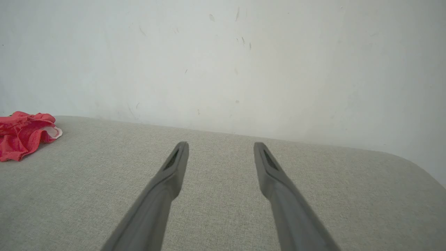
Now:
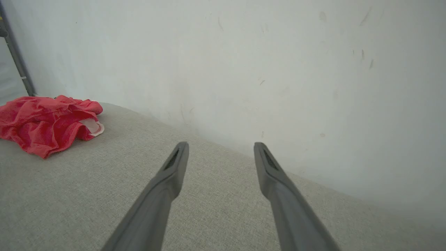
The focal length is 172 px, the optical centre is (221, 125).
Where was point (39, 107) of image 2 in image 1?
[1, 124]
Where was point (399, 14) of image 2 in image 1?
[255, 11]
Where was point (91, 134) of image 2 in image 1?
[52, 137]
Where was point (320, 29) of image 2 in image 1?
[213, 27]
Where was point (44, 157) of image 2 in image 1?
[18, 159]
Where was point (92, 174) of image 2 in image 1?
[63, 160]
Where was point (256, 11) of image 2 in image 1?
[167, 18]
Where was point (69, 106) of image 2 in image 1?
[27, 118]
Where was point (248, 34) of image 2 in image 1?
[166, 36]
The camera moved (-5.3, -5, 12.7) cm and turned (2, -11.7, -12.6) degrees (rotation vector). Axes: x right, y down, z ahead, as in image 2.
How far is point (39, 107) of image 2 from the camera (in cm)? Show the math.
Match in image 1: (1, 124)
Lens distortion: too large to triangulate
Depth ≈ 29.8 cm
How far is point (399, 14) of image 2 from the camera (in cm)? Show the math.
Match in image 1: (255, 11)
Lens distortion: too large to triangulate
Depth ≈ 22.8 cm
